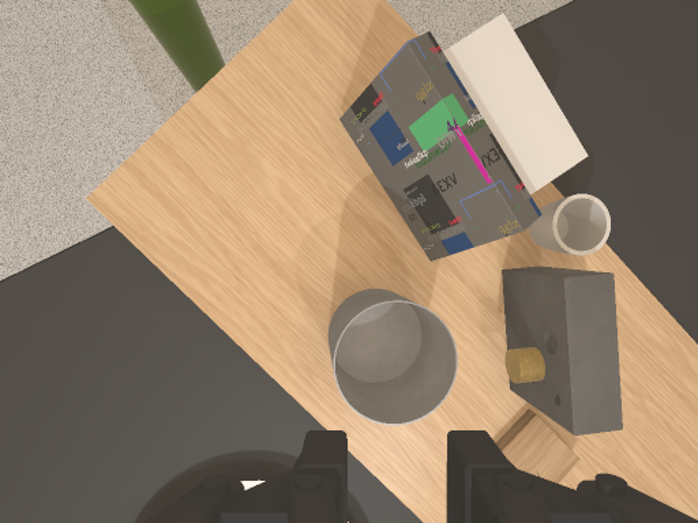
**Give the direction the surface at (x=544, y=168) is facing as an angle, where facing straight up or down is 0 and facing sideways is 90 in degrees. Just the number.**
0

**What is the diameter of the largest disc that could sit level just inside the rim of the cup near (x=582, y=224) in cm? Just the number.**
3.9

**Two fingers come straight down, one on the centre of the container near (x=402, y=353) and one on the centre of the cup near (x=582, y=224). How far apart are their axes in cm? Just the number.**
17.1

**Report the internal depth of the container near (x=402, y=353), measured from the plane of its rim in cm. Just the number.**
8.1

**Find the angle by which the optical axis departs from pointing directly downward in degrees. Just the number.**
6

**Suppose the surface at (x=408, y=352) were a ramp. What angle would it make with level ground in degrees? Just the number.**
1

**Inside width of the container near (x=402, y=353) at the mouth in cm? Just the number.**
7.6

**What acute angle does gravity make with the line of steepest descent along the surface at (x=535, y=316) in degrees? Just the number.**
0

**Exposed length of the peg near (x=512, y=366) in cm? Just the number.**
1.8

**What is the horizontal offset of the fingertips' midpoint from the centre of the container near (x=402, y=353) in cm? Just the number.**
4.1

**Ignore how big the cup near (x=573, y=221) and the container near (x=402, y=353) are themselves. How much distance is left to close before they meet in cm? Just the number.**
10.9

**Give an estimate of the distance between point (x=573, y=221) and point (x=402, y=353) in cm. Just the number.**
17.6

